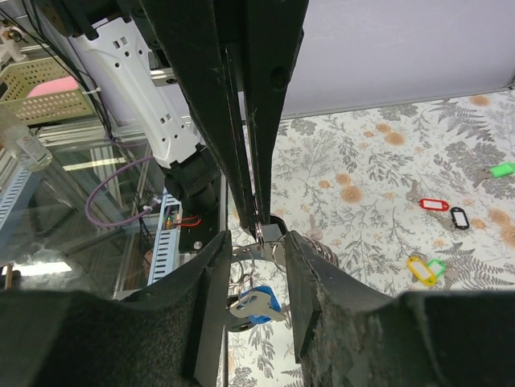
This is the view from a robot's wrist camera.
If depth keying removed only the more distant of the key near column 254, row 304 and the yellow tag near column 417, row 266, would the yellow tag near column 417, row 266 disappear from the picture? yes
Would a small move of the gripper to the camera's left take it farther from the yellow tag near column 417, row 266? yes
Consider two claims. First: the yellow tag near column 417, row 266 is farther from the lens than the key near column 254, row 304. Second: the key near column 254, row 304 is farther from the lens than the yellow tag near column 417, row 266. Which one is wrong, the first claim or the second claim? the second claim
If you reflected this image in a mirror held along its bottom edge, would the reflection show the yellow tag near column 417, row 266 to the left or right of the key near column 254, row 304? right
